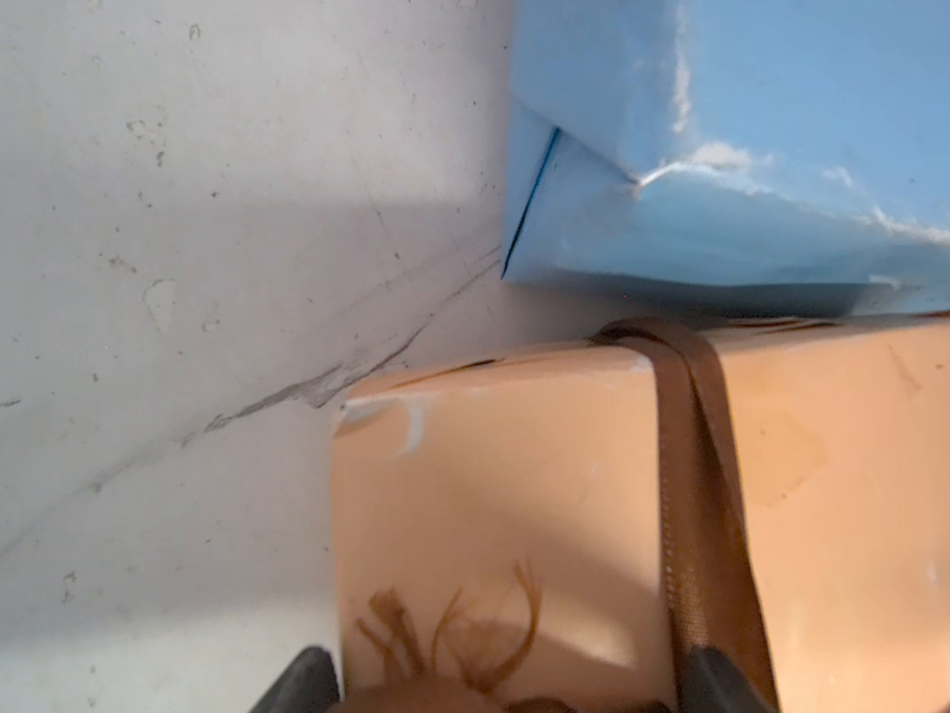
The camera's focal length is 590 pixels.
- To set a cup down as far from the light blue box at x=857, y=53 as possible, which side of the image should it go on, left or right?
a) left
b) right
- a
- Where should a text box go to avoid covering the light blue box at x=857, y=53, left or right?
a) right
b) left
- b
